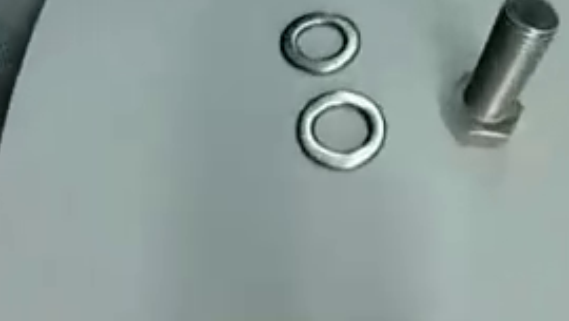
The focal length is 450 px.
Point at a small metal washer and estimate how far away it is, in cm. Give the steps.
Pixel: (319, 64)
Opposite edges: (281, 44), (359, 44)
Span in pixels = 359 - 281 = 78 px
Actual span: about 3.5 cm
Distance from the camera = focal length * actual span / span in pixels = 450 * 3.5 / 78 = 20.2 cm
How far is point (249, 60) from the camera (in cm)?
19.2
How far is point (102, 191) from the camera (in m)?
0.171
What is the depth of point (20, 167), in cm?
17.6
